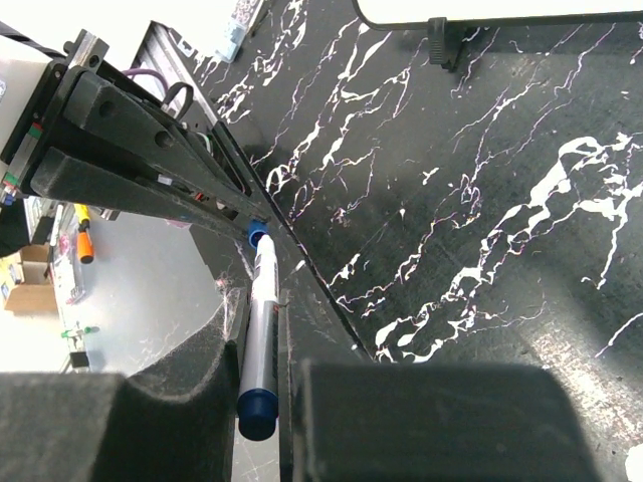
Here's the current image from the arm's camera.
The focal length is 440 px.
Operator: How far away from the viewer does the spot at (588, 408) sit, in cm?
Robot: I'd say 25.8 cm.
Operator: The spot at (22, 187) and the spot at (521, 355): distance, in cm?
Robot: ~29.2 cm
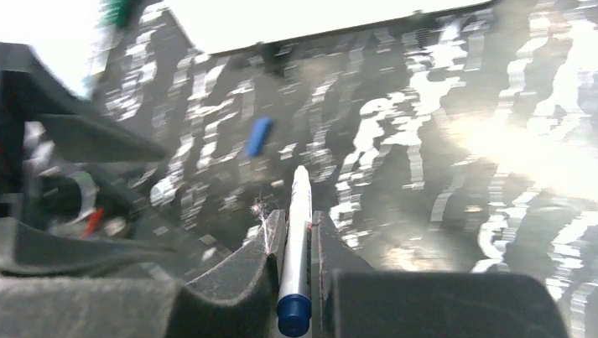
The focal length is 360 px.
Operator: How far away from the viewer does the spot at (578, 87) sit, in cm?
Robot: I'd say 26.8 cm.
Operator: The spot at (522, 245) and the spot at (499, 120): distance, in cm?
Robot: ~10.3 cm
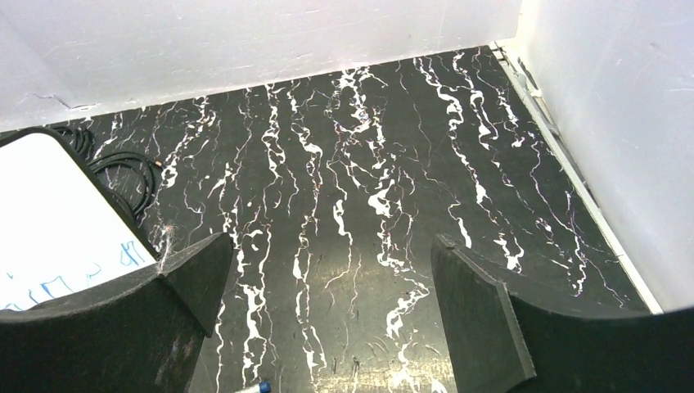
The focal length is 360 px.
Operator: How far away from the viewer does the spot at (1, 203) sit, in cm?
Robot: I'd say 30.7 cm.
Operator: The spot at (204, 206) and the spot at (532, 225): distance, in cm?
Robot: ~41.6 cm
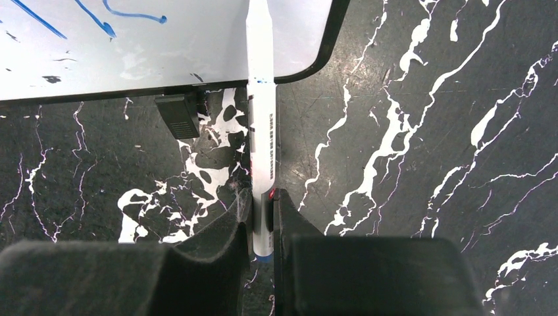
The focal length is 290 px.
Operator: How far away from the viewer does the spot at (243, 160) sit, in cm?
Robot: I'd say 17.6 cm.
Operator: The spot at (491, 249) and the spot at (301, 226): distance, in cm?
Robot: ~20.6 cm
